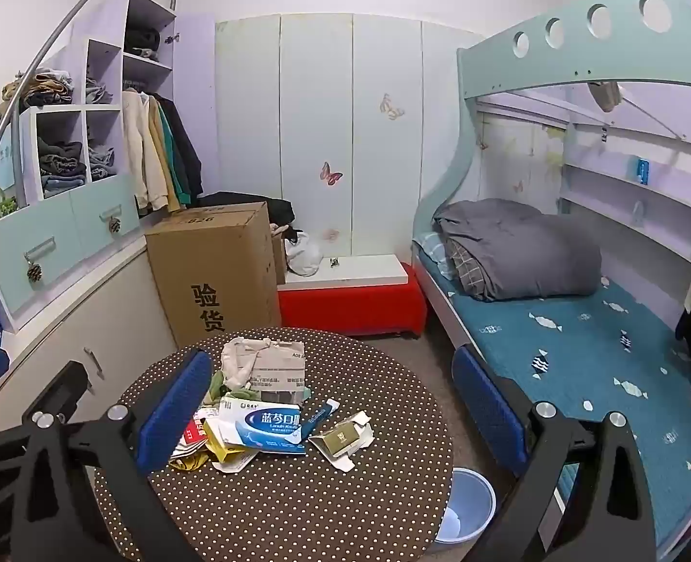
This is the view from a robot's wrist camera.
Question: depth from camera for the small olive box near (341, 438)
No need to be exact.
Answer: About 36 cm.

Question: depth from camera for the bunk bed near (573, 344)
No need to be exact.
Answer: About 91 cm.

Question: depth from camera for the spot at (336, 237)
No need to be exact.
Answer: About 177 cm.

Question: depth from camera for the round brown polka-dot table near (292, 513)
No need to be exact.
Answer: About 28 cm.

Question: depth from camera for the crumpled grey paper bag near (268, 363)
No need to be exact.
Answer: About 45 cm.

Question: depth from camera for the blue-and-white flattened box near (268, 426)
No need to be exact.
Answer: About 38 cm.

